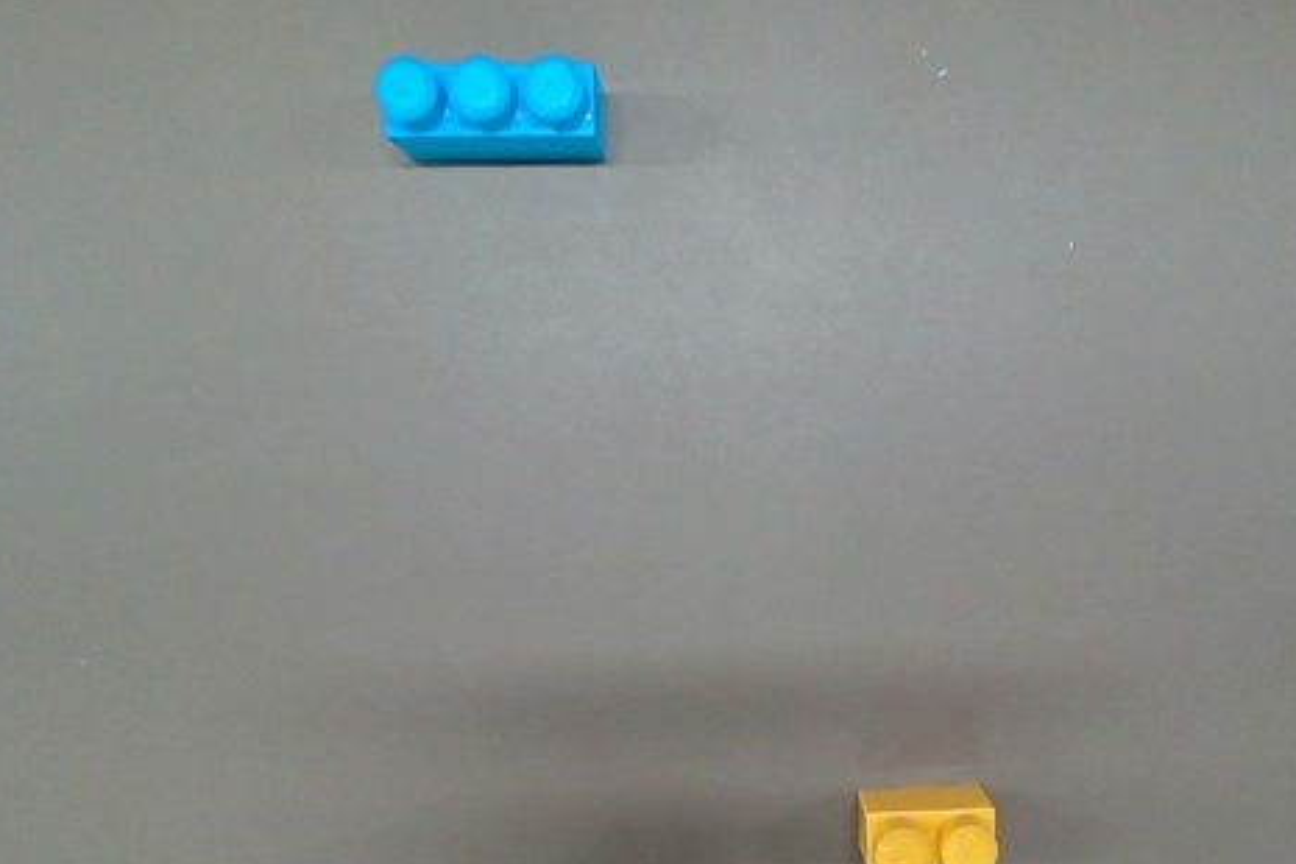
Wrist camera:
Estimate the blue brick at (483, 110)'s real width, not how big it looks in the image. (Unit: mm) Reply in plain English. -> The span of the blue brick at (483, 110) from edge to edge is 45 millimetres.
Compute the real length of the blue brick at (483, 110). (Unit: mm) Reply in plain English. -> From one end to the other, the blue brick at (483, 110) is roughly 97 millimetres.
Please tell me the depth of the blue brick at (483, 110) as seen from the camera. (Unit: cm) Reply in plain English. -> The camera sees the blue brick at (483, 110) at a depth of 46.6 centimetres.
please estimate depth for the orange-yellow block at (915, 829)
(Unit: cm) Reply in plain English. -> The orange-yellow block at (915, 829) lies at roughly 51.1 centimetres from the camera.
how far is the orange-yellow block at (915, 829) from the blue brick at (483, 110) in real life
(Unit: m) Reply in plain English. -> The blue brick at (483, 110) and the orange-yellow block at (915, 829) are 0.378 metres apart.
